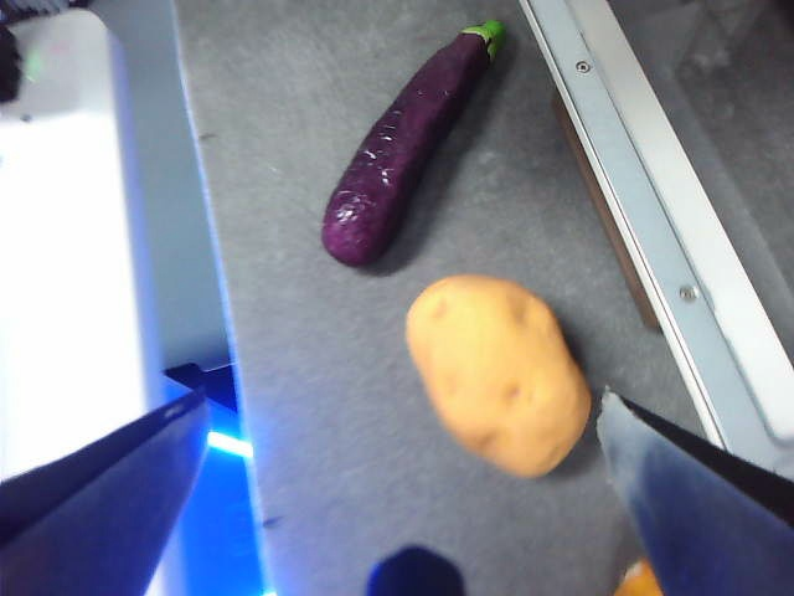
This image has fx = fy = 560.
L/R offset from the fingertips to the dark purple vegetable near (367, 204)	left: 1.8 cm
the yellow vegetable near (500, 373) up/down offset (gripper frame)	down: 3.6 cm
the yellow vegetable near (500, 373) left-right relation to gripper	right
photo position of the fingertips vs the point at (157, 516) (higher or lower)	higher
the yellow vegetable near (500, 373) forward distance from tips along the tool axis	7.9 cm
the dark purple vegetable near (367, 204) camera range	27.0 cm
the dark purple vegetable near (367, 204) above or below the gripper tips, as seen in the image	above
